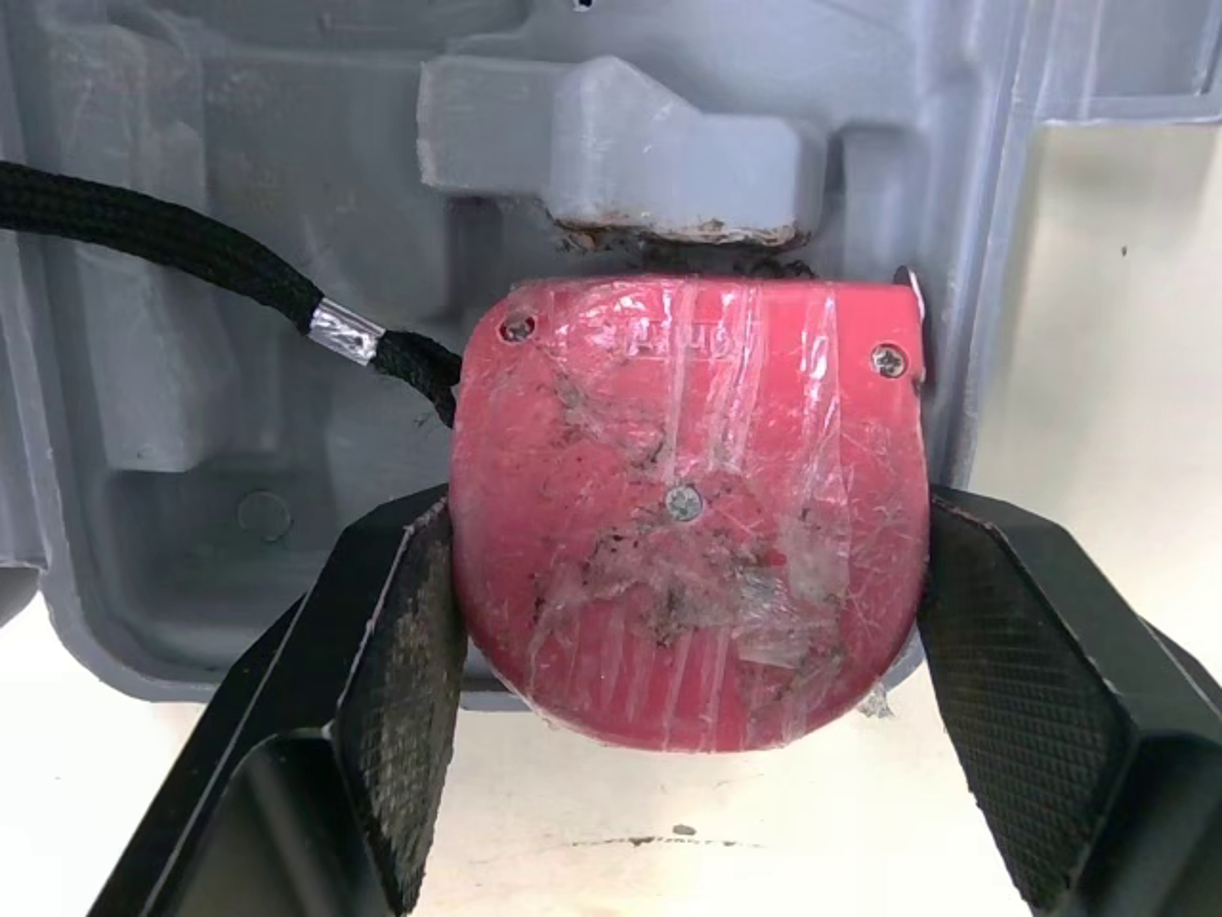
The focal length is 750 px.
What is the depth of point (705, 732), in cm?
8.0
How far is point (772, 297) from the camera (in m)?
0.087
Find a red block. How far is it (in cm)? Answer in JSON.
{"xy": [690, 491], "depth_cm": 8.3}
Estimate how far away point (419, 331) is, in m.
0.098
